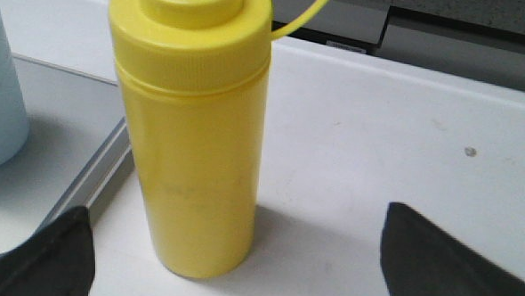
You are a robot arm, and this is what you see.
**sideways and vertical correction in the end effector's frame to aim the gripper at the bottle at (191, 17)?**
left: 0.7 inches / up: 2.0 inches

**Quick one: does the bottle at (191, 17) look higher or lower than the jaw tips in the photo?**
higher

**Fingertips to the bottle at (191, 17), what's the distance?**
2.8 inches

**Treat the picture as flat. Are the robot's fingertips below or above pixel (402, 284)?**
above

